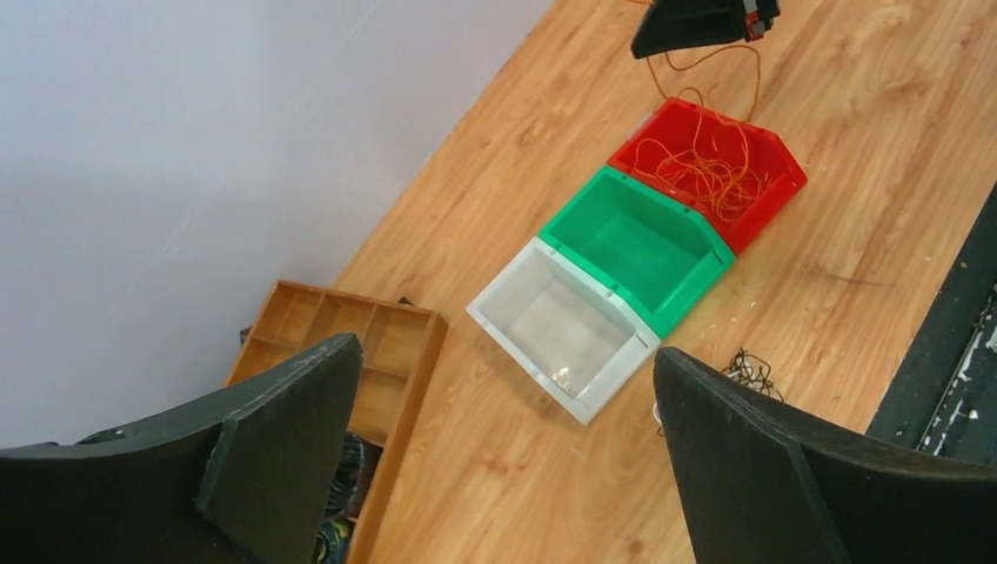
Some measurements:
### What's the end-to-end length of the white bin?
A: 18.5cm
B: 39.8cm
A

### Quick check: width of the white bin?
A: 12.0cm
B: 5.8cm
A

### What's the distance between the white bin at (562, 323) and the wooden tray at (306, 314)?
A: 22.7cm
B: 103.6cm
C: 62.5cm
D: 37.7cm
D

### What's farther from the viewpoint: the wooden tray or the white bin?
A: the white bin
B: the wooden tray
B

